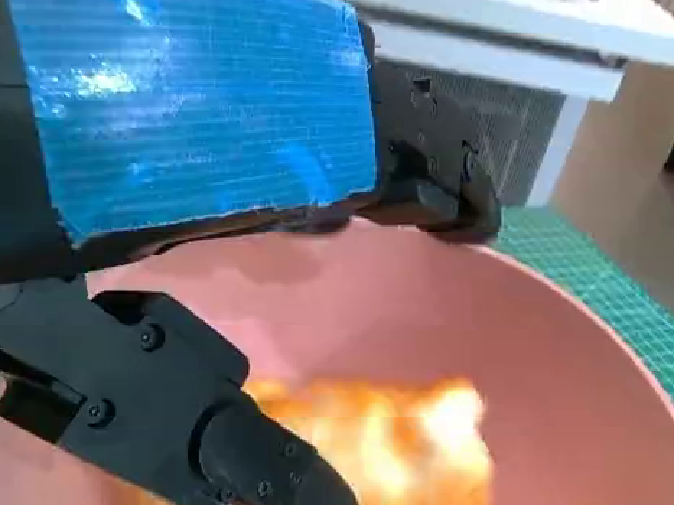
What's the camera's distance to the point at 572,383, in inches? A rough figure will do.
About 8 inches.
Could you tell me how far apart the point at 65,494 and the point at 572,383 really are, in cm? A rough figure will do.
About 17 centimeters.
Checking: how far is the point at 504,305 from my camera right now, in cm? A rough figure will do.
About 23 centimeters.
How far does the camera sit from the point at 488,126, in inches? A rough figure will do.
About 43 inches.
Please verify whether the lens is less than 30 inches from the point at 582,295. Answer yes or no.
Yes.
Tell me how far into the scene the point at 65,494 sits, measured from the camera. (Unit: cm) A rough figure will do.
About 15 centimeters.
